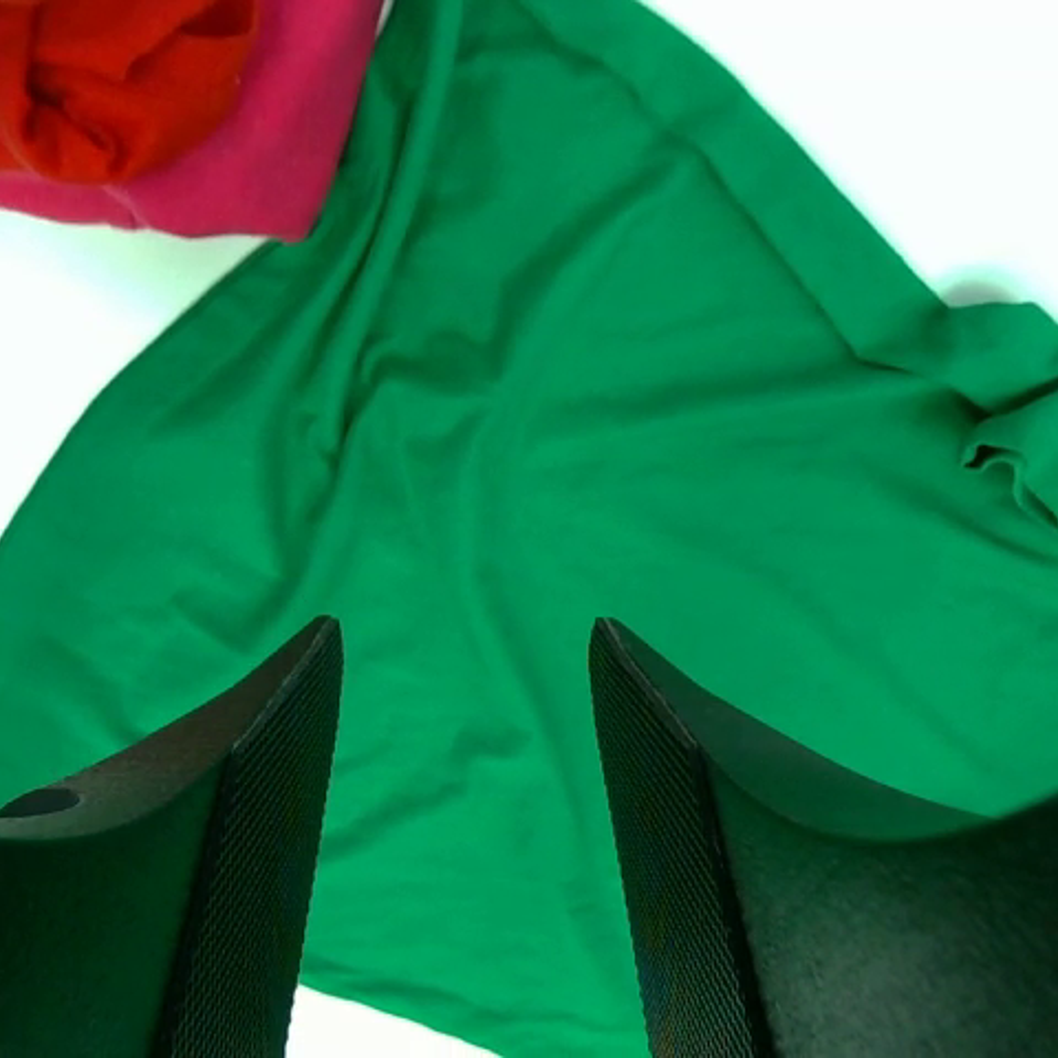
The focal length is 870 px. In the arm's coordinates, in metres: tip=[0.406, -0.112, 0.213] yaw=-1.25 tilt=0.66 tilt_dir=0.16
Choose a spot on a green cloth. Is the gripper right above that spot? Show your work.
Green cloth: pixel (585, 362)
Where the gripper would land: (405, 467)
Offset right in the image ≈ 0.070 m
Offset up in the image ≈ 0.040 m
Image right, in the arm's axes = (cos(yaw), sin(yaw)) = (cos(-1.25), sin(-1.25)) = (0.315, -0.949)
Image up, in the arm's axes = (-sin(yaw), cos(yaw)) = (0.949, 0.315)
Move = offset right · image right + offset up · image up = 0.070 · (0.315, -0.949) + 0.040 · (0.949, 0.315) = (0.060, -0.054) m
Goal = tip + move = (0.406, -0.112) + (0.060, -0.054) = (0.466, -0.166) m
Distance to move = √(0.060² + (-0.054)²) = 0.081 m
Lined up (within 0.02 m)? 0.081 ≥ 0.02, so no
